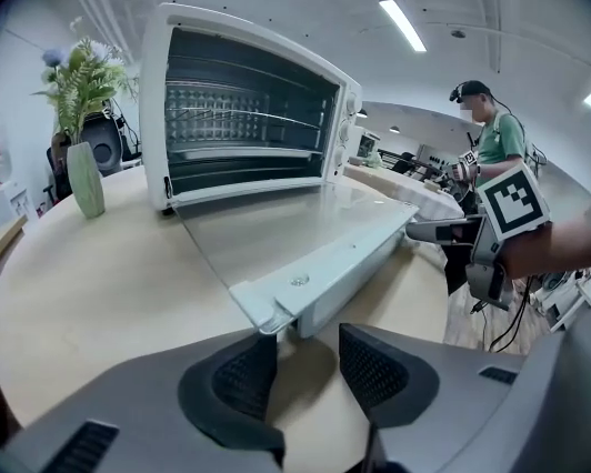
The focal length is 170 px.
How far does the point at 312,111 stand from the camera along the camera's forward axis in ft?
1.15

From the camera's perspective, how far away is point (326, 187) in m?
0.40

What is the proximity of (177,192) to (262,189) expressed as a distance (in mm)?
136

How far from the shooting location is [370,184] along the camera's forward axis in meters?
0.92

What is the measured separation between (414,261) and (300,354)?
22.5 cm

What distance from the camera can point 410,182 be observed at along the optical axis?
100.9 centimetres

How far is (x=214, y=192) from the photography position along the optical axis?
0.23 metres

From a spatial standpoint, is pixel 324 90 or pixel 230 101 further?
pixel 230 101

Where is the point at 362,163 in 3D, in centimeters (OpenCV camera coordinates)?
(51.6, -57.4, 119.9)

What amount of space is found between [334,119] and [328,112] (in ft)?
0.08

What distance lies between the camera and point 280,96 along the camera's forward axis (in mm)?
386

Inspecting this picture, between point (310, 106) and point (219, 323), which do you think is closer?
point (219, 323)

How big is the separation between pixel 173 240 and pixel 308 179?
285 mm

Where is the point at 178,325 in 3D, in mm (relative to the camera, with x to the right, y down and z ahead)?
(-93, 69, 107)

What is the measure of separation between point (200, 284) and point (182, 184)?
0.15m

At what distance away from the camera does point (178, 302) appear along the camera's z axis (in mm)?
124

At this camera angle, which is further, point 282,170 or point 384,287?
point 282,170

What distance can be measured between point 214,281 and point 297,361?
0.10m

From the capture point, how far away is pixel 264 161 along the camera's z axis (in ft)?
1.02

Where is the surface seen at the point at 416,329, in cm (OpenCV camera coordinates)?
(10.3, 8.0, 11.2)

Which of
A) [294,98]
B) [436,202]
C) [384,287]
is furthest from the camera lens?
[436,202]

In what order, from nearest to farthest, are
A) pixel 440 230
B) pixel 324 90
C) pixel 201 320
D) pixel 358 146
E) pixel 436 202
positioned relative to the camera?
1. pixel 201 320
2. pixel 440 230
3. pixel 324 90
4. pixel 436 202
5. pixel 358 146

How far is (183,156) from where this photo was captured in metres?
0.19
